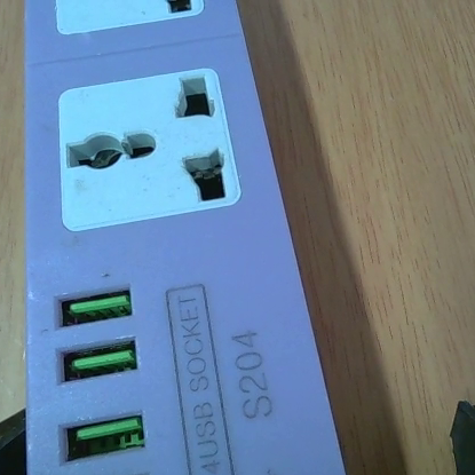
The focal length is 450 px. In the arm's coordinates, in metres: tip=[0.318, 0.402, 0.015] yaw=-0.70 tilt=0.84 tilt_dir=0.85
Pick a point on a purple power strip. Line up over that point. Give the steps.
Purple power strip: at (230, 462)
Where the gripper would land: (254, 430)
Error right in the picture ~ -0.004 m
Error up in the picture ~ -0.006 m
Picture right, in the arm's axes = (cos(yaw), sin(yaw)) = (cos(-0.70), sin(-0.70)) = (0.765, -0.644)
Picture up, in the arm's axes = (-sin(yaw), cos(yaw)) = (0.644, 0.765)
Move = error right * picture right + error up * picture up = -0.004 * (0.765, -0.644) + (-0.006) * (0.644, 0.765) = (-0.007, -0.002) m
Target = tip + move = (0.318, 0.402) + (-0.007, -0.002) = (0.311, 0.400) m
Length of the move = sqrt((-0.007)**2 + (-0.002)**2) = 0.007 m
Lined up to begin with (within 0.02 m)? 0.007 < 0.02, so yes
